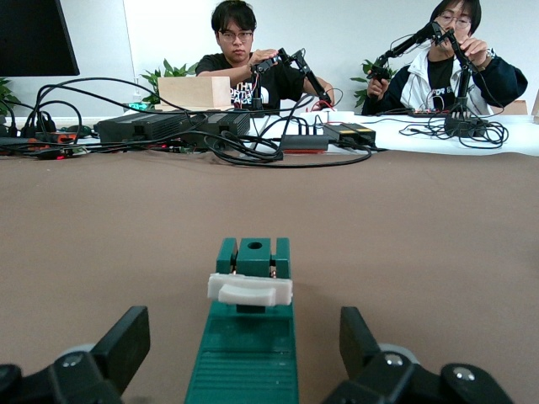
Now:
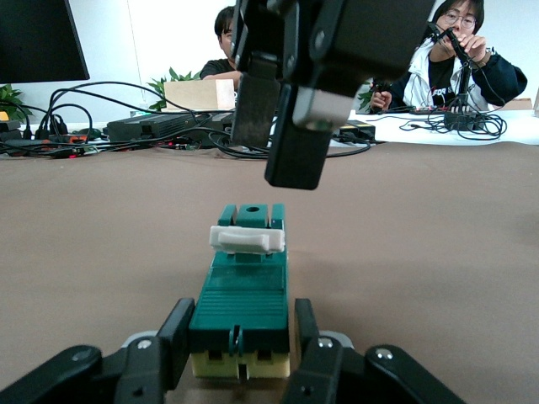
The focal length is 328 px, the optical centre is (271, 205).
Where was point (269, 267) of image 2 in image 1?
[274, 319]
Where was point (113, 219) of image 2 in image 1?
[101, 236]
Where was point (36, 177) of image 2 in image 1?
[20, 181]
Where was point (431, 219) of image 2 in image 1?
[440, 244]
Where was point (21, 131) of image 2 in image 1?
[6, 127]
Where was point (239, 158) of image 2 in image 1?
[236, 165]
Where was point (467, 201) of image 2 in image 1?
[476, 223]
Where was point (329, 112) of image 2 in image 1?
moved
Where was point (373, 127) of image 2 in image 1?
[373, 132]
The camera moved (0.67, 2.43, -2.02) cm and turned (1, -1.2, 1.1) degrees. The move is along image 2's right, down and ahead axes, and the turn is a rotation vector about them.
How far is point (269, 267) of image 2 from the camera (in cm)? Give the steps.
Same point in image 1: (274, 319)
Lens distortion: small
With the camera's turn undone = (274, 319) rotated by (-1, 1.2, -1.1) degrees = (283, 325)
Parallax in y = 325 - 267 = 58 px
Pixels from centre = 325 - 205 = 120 px
Depth = (focal length * move down - pixels from centre * move ahead) / parallax = (328 * 2.43 - 120 * (-2.02)) / 58 = (797.04 - (-242.4)) / 58 = 1039.44 / 58 = 17.9 cm
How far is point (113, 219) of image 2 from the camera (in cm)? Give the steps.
Same point in image 1: (101, 236)
Lens distortion: small
With the camera's turn undone = (101, 236) rotated by (-1, 1.2, -1.1) degrees = (110, 245)
Parallax in y = 245 - 219 = 26 px
Pixels from centre = 245 - 205 = 40 px
Depth = (focal length * move down - pixels from centre * move ahead) / parallax = (328 * 2.43 - 40 * (-2.02)) / 26 = (797.04 - (-80.8)) / 26 = 877.84 / 26 = 33.8 cm
